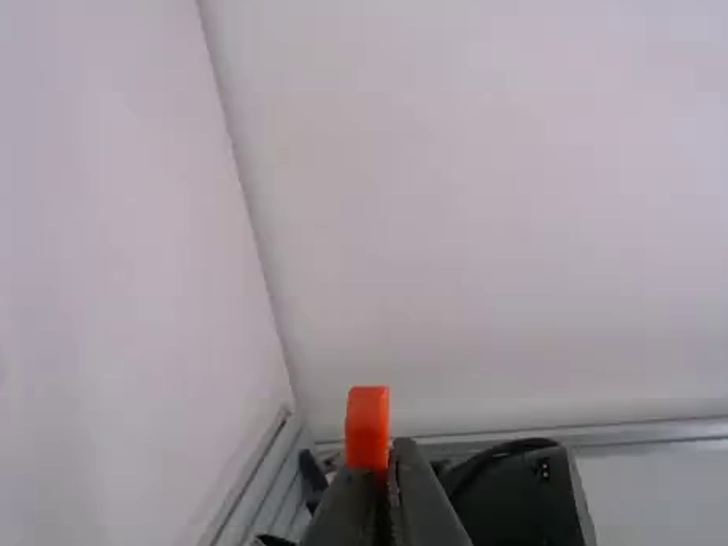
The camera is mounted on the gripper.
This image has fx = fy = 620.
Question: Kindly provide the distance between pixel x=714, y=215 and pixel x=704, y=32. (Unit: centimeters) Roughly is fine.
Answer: 24 centimeters

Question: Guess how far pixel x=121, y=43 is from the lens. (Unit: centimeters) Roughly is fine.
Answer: 67 centimeters

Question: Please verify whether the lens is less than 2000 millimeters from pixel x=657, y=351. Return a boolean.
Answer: true

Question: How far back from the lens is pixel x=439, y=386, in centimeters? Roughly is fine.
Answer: 98 centimeters

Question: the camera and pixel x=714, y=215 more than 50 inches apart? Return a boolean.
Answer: false

